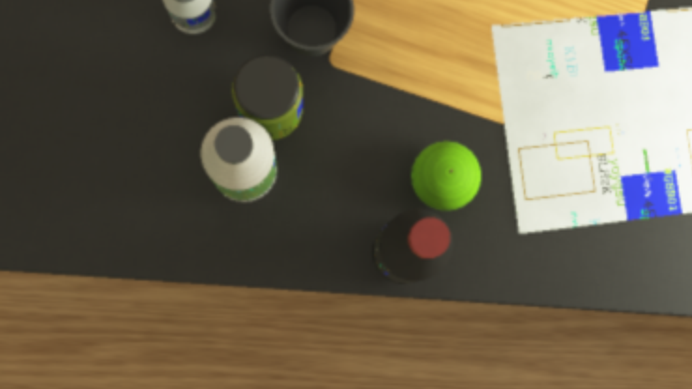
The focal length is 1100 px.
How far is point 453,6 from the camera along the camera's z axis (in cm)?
108.6

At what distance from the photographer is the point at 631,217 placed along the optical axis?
42.16 inches

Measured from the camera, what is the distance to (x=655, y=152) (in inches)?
42.46

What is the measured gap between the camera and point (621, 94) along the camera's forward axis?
108.3 centimetres

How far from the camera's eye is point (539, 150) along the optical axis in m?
1.07

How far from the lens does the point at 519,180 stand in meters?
1.07

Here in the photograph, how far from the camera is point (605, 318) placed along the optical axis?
1.87m

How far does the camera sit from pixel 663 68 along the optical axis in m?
1.09

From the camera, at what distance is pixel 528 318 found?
186.4cm

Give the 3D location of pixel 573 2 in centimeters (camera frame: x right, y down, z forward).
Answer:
(23.1, -19.5, 109.1)
